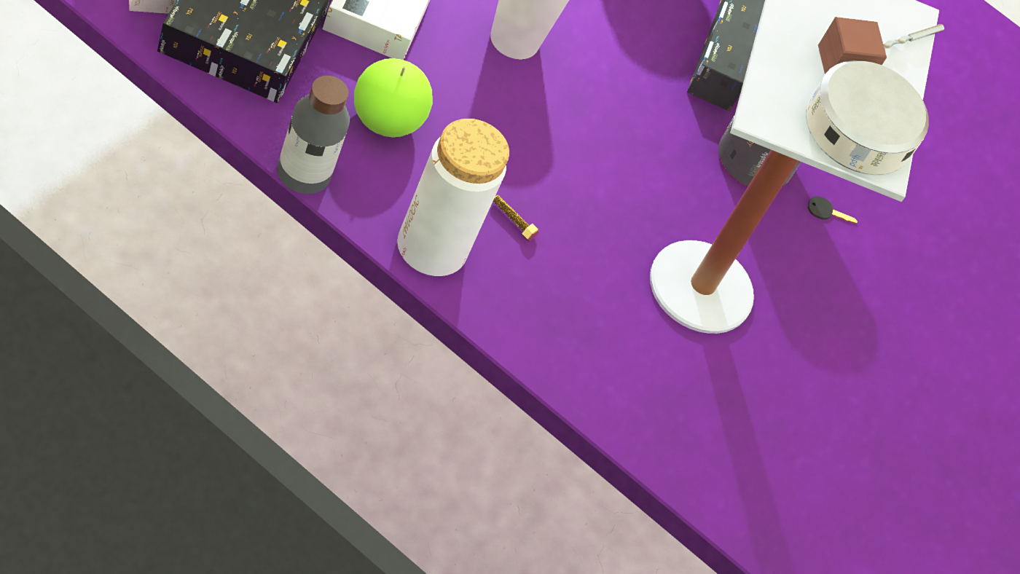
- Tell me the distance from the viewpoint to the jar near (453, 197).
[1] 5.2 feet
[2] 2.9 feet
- 1
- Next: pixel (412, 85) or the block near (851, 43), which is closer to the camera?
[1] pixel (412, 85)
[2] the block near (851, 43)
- 2
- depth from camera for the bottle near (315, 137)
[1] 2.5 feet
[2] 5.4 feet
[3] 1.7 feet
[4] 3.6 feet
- 2
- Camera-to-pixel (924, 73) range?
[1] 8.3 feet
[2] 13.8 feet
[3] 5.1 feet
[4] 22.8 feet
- 3
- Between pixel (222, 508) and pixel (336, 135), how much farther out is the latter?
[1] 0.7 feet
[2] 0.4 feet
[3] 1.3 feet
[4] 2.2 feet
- 1
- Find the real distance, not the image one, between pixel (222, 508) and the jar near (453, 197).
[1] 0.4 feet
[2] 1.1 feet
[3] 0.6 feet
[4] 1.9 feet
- 2
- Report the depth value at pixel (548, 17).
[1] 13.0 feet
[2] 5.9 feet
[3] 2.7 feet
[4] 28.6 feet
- 2
